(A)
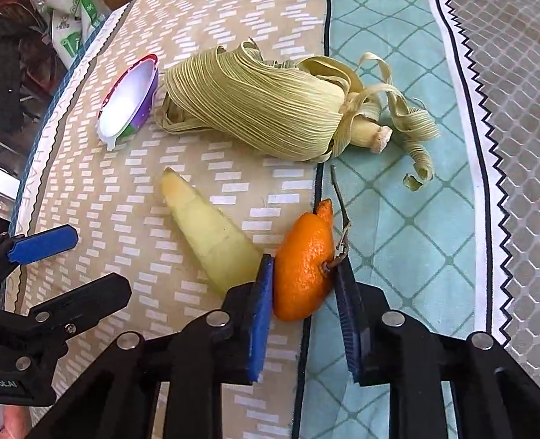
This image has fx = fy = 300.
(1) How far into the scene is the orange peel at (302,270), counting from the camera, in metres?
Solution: 0.116
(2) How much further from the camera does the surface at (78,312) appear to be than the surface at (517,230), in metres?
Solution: 0.021
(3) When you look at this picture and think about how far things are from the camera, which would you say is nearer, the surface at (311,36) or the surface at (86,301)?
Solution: surface at (86,301)
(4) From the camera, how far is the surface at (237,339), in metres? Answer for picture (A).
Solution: 0.079
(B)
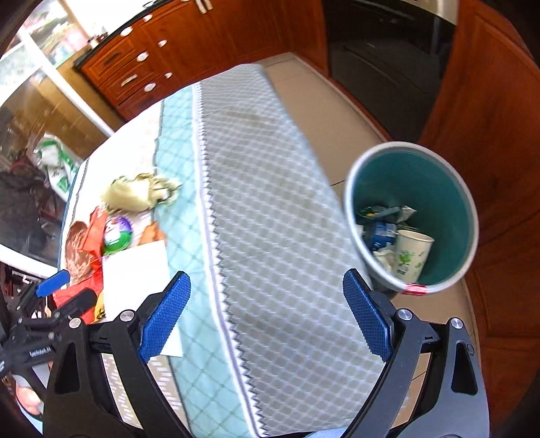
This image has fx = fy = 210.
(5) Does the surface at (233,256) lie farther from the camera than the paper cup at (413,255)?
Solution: no
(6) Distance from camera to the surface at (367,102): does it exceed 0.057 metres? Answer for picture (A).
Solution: yes
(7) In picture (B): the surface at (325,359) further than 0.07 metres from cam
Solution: yes
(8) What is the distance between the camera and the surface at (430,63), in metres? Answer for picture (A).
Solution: 0.139
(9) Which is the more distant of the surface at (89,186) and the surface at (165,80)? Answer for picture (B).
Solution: surface at (165,80)
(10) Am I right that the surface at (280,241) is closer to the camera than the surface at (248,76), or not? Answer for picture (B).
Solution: yes
